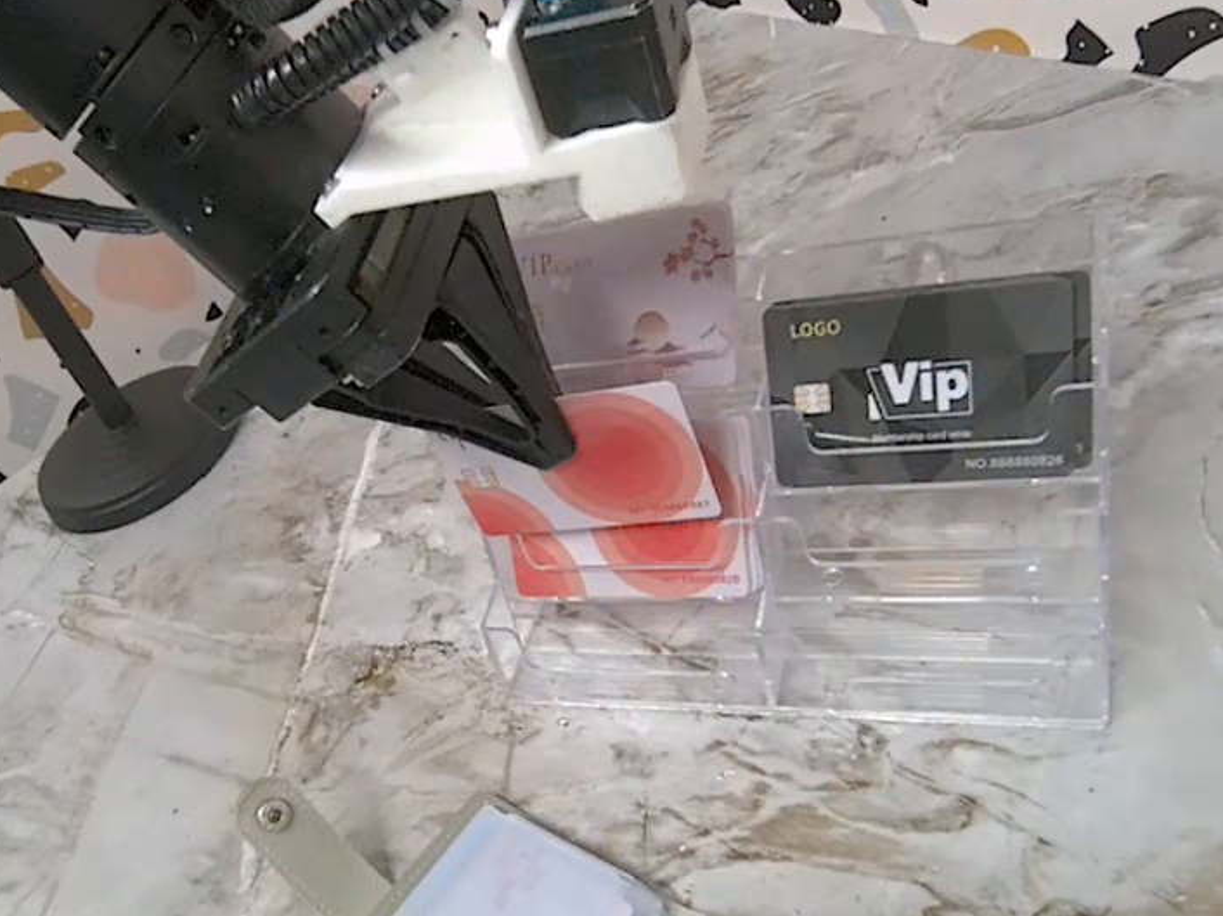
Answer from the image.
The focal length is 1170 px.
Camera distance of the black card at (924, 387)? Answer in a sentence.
From where the picture was taken, the black card at (924, 387) is about 32.1 centimeters away.
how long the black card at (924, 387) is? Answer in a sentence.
The maximum extent of the black card at (924, 387) is roughly 8.6 centimeters.
